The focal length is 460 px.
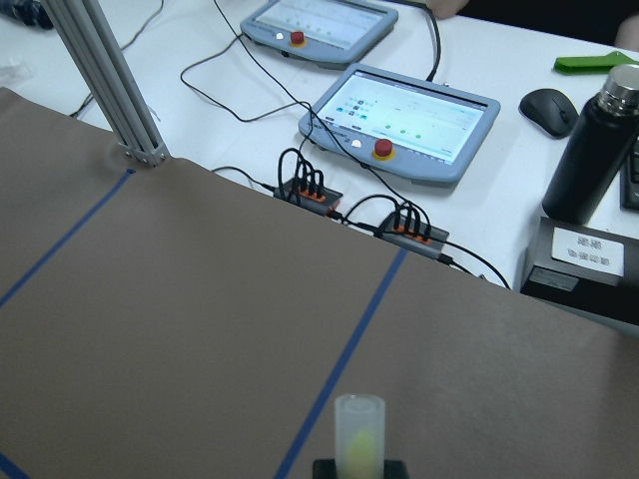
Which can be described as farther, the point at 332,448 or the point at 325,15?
the point at 325,15

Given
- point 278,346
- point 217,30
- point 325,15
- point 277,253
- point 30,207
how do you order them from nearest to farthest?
point 278,346 < point 277,253 < point 30,207 < point 325,15 < point 217,30

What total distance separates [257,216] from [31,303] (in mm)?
281

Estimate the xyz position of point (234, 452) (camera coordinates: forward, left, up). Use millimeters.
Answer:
(430, 80, -201)

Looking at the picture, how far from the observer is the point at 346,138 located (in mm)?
729

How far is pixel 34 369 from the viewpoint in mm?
491

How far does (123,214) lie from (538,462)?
1.767 feet

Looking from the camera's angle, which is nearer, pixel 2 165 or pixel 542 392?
pixel 542 392

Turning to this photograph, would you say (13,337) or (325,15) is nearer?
(13,337)

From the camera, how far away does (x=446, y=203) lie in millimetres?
671

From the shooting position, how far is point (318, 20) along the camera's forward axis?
3.036 feet

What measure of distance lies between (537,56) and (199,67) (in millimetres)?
649

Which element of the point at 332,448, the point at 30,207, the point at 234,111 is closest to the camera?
the point at 332,448

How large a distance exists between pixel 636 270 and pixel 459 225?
0.758 feet

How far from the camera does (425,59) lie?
33.61 inches

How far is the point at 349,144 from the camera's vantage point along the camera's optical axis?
2.359 ft

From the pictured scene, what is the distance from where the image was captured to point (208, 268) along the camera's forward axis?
542mm

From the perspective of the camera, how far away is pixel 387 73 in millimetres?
806

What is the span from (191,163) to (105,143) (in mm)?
143

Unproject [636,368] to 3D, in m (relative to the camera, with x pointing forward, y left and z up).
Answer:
(0.440, -0.304, -0.126)

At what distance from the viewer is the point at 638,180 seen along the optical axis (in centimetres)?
64.0

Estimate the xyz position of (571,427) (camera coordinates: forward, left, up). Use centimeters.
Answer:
(41.7, -22.9, -17.3)

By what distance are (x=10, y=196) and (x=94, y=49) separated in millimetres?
244
